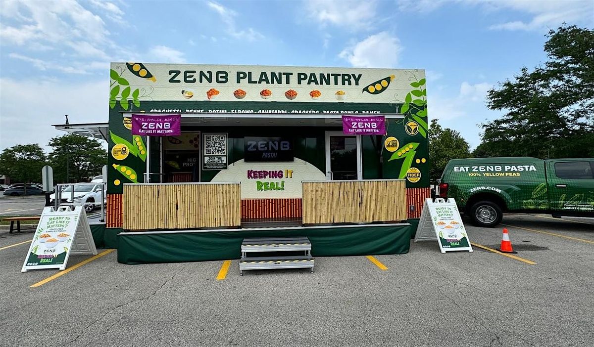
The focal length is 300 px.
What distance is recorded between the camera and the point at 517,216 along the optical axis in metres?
12.1

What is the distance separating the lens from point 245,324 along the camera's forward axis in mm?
3186

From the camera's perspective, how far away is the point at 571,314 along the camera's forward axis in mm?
3305

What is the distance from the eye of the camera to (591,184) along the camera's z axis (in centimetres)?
829

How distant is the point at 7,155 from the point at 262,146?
50390 mm

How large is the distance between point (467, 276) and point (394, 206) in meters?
1.84

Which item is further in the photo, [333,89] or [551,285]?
[333,89]

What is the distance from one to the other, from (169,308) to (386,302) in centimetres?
265

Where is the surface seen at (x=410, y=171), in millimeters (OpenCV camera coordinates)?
(2950, -45, 7773)

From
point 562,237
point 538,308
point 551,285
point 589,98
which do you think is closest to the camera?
point 538,308

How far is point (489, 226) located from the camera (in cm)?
910

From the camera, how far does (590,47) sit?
45.7ft

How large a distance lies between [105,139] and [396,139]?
780cm

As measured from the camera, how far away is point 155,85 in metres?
7.29

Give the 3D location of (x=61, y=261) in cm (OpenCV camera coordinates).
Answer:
(-417, 155, 530)

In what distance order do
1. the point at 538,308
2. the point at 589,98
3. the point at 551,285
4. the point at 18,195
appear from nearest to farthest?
the point at 538,308, the point at 551,285, the point at 589,98, the point at 18,195

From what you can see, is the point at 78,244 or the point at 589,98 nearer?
the point at 78,244

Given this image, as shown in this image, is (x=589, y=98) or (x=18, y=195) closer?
(x=589, y=98)

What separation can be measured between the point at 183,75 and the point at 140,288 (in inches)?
205

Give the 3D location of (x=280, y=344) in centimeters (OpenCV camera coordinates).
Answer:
(-15, 160, 279)

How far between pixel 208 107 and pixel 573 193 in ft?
33.7

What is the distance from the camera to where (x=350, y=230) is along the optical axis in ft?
19.5

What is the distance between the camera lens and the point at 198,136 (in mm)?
8266
